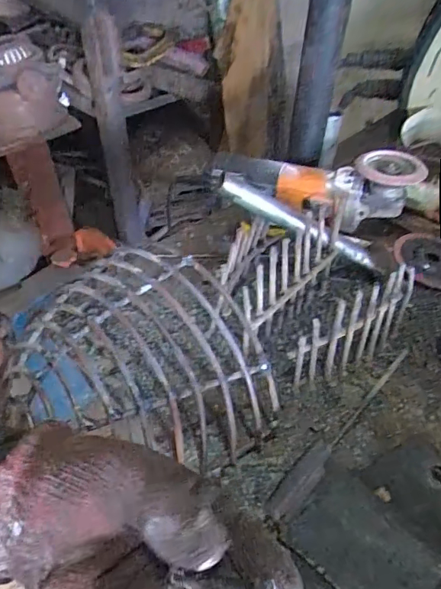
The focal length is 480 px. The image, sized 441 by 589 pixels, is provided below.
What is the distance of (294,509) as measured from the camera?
0.35 meters

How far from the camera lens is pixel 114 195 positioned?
5.369 ft

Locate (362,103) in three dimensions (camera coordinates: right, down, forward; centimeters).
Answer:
(26.3, -35.4, 89.1)

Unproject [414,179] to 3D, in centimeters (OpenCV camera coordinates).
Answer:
(22.5, -13.3, 55.6)

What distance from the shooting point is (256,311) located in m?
0.45

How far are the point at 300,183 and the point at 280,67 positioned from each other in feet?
2.07

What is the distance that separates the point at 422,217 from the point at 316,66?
0.786ft

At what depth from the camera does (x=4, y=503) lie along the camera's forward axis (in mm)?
242

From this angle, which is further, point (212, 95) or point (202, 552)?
point (212, 95)

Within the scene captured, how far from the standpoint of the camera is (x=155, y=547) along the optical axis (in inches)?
8.31

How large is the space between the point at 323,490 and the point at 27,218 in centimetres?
113.2

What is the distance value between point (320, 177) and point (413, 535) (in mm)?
422

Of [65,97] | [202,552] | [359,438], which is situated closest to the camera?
[202,552]

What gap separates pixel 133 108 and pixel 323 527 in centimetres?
116.5

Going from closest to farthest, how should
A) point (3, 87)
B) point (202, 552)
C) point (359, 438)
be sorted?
1. point (202, 552)
2. point (359, 438)
3. point (3, 87)

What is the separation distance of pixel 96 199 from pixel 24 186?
0.39 metres

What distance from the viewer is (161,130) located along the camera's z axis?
140.6 centimetres

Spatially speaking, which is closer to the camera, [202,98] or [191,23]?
[202,98]

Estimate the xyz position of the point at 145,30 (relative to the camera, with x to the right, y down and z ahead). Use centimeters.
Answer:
(-22.2, -77.9, 142.1)

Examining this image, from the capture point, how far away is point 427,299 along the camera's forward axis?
545mm

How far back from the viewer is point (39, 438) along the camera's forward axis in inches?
9.87

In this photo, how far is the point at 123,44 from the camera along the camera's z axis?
1.39 meters

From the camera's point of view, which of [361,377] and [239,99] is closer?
[361,377]
